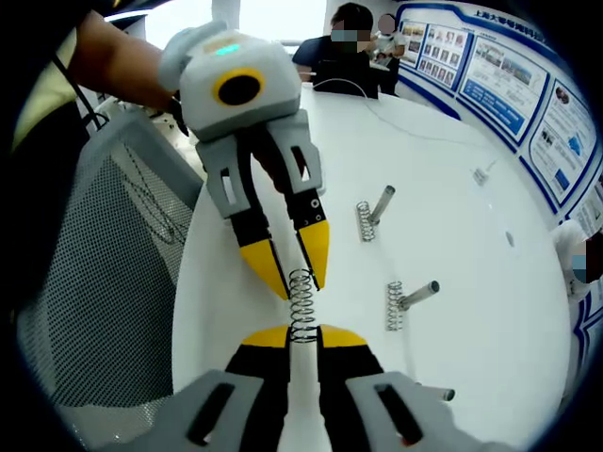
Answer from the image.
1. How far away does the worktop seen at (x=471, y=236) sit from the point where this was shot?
24.9 cm.
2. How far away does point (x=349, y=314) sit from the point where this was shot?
18.0 cm.
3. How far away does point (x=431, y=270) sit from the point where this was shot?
21.1 cm.
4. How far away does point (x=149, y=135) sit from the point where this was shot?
16.8 cm.
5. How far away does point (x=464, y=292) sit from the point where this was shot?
19.6 cm.
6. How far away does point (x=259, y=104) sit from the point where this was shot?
10.2 cm.
